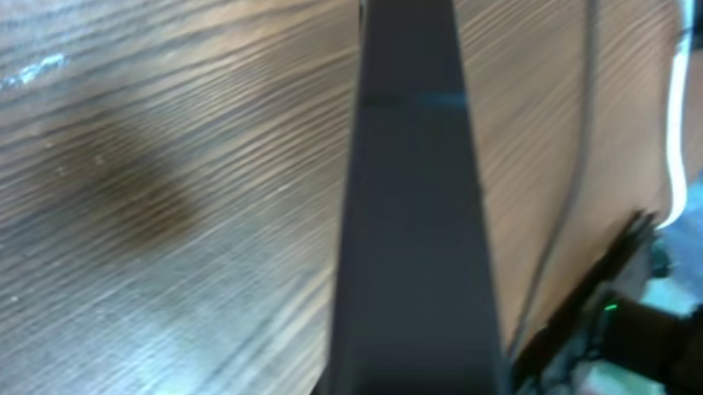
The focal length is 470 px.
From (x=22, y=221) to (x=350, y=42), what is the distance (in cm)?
15.9

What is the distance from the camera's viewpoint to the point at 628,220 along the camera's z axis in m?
0.49

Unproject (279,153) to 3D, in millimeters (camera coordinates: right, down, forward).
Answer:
(-34, -21, 224)

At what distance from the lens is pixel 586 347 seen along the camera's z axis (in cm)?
40.7

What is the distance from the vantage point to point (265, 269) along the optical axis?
23.0 centimetres

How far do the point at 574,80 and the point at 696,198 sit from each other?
682 millimetres

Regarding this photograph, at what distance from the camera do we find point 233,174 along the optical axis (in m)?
0.21

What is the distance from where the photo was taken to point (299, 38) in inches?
8.67

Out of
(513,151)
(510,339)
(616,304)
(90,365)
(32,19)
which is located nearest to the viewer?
(32,19)

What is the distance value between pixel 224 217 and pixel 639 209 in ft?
1.57

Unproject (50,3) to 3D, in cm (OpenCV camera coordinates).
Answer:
(-10.1, -6.5, 16.2)

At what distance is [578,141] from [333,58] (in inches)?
10.34

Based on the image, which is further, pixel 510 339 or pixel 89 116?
pixel 510 339

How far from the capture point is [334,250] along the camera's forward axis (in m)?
0.26

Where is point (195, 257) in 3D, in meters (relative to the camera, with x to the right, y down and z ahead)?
(-0.068, 0.026, 0.208)

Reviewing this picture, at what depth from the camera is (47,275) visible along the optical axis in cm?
17.5

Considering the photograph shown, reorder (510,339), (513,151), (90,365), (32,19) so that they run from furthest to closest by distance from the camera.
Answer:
(510,339) → (513,151) → (90,365) → (32,19)

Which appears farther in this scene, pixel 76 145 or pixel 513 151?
pixel 513 151

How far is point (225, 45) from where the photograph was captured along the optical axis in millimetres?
200

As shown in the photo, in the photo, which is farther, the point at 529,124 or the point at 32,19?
the point at 529,124

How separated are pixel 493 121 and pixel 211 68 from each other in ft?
0.65

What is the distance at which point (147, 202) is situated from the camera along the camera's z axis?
192 mm

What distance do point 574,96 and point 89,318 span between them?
36.7 centimetres
